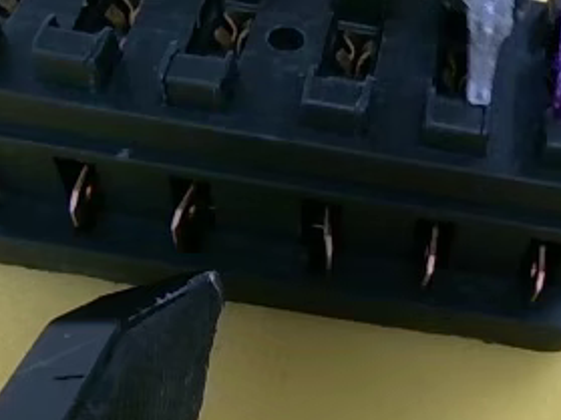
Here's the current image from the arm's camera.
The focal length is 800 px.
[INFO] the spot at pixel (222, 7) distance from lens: 0.114 m
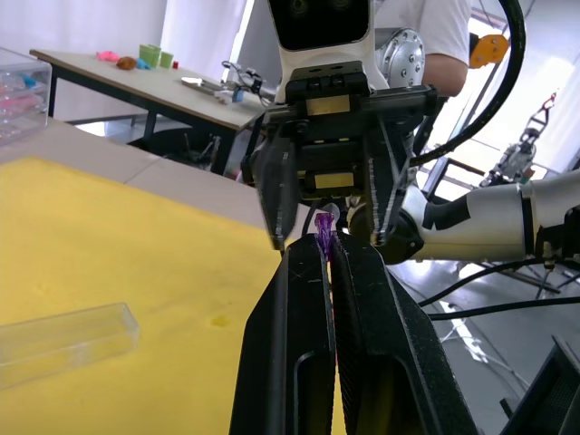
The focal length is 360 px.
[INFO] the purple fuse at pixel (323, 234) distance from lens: 0.094 m
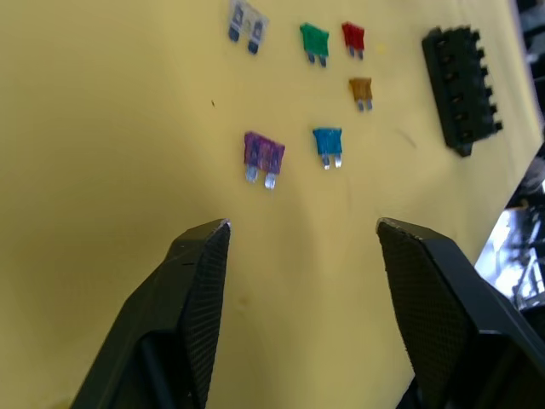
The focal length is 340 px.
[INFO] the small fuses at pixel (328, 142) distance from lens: 0.162 m
